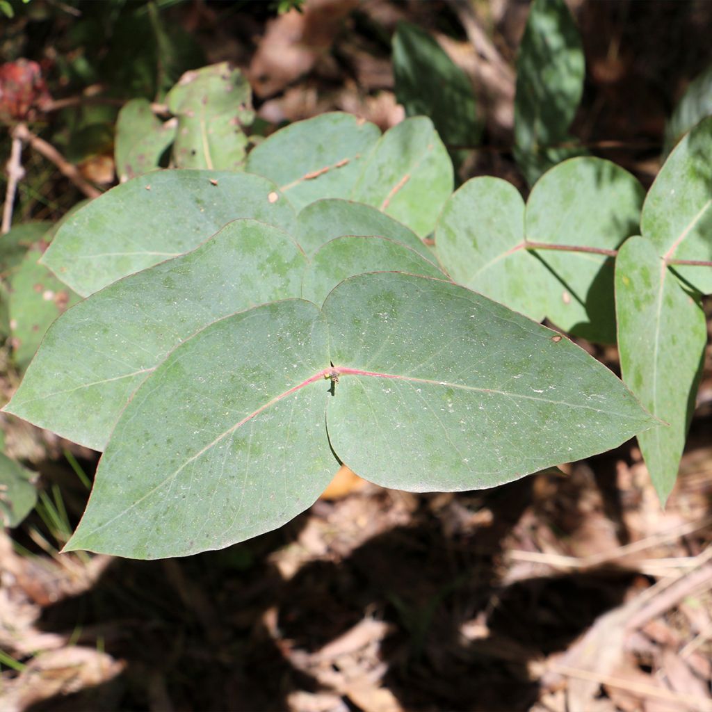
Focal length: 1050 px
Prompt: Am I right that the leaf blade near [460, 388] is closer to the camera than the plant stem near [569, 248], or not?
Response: Yes

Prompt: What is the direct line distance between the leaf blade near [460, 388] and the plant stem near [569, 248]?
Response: 7.5 cm

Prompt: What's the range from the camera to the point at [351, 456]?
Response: 23.4 cm

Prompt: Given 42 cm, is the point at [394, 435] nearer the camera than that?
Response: Yes

